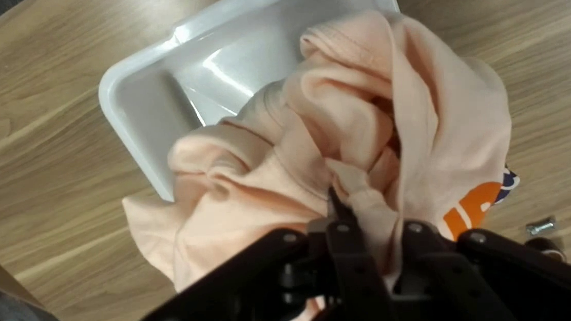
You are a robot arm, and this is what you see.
Prompt: The box seen at (136, 76) is how far from the camera? Report lengths in centimeters. Answer in a sentence.
Response: Relative to the camera, the box seen at (136, 76) sits at a depth of 35.6 cm.

